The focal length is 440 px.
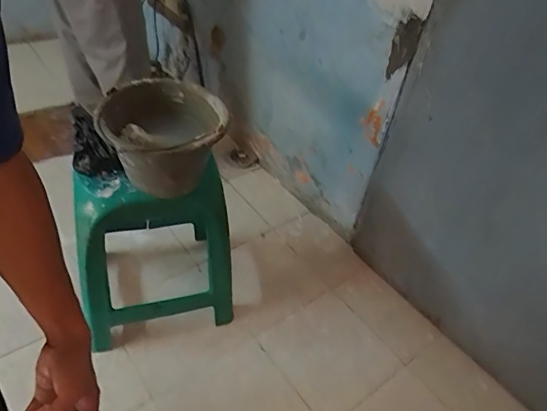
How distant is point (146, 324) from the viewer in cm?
117.6

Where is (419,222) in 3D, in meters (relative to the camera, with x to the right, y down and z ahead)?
(0.434, 0.051, 1.312)

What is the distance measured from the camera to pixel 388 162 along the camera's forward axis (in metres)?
1.26

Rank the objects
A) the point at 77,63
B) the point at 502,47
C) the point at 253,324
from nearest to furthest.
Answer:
the point at 502,47, the point at 253,324, the point at 77,63

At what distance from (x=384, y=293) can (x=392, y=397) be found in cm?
31.9

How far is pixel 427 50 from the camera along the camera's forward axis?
0.99 m

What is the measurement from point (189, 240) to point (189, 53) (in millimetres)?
913

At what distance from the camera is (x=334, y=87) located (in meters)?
1.35

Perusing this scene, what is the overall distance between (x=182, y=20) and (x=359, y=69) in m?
0.96

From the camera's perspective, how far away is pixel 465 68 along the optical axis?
86.7 centimetres

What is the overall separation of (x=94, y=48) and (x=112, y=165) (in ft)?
1.83

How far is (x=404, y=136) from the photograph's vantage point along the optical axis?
1.17 m

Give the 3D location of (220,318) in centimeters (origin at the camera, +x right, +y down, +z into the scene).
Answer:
(-14.6, 30.9, 120.8)

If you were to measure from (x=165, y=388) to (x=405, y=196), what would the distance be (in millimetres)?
846

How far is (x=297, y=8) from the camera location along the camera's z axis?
133.0cm

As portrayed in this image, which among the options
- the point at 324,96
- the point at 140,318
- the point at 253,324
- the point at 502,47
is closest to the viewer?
the point at 502,47

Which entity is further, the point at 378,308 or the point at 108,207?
the point at 378,308

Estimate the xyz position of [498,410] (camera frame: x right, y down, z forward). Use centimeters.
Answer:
(59.0, 53.8, 115.5)

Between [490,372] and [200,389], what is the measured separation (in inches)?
32.90

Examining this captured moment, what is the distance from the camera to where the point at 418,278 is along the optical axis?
4.556 feet

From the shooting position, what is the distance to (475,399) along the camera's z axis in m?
1.16

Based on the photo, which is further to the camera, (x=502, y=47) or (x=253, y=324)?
(x=253, y=324)

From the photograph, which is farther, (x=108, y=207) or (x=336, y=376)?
(x=336, y=376)
